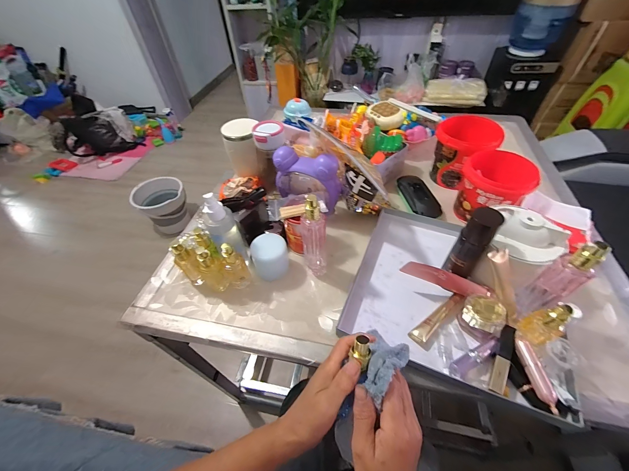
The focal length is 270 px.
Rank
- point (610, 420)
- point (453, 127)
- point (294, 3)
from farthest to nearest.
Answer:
point (294, 3) → point (453, 127) → point (610, 420)

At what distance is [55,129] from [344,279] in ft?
7.929

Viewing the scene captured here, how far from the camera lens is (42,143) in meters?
1.954

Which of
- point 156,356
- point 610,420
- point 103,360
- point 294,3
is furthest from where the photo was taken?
point 294,3

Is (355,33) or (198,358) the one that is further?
(355,33)

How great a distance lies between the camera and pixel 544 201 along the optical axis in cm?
50.6

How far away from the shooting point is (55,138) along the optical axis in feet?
5.983

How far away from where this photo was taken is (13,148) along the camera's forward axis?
1.835m

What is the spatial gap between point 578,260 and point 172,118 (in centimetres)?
263.3

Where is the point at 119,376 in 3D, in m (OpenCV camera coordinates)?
(-0.686, 0.497, 0.942)

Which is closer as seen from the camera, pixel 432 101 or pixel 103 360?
pixel 103 360

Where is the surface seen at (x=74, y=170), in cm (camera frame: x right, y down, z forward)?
(-162.2, -43.9, 181.2)

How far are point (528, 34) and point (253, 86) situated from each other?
1.566m

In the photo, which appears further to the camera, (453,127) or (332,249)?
(453,127)

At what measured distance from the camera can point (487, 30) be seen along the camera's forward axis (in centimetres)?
149.2

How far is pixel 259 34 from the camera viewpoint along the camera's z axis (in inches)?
61.09

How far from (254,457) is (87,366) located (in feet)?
4.531

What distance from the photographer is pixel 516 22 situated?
54.42 inches

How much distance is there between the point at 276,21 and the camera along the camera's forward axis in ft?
4.706

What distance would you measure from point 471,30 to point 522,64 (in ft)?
1.126

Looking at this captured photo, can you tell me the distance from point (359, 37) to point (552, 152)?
1231 mm

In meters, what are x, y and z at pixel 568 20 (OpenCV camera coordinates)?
(1.218, -1.032, 1.280)

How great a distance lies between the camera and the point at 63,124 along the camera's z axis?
1829 mm
